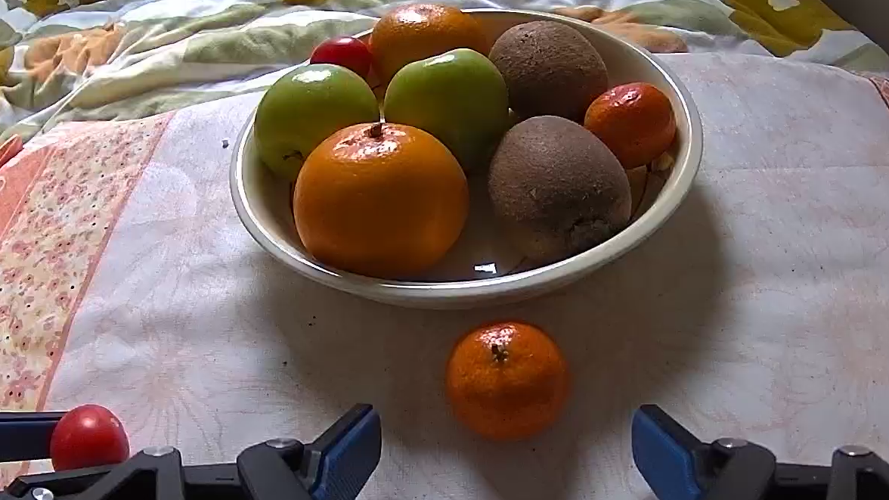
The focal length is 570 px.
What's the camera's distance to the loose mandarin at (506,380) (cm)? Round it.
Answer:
16 cm.
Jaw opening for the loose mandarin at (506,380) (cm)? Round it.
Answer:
4 cm.
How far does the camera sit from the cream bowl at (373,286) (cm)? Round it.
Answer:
17 cm.
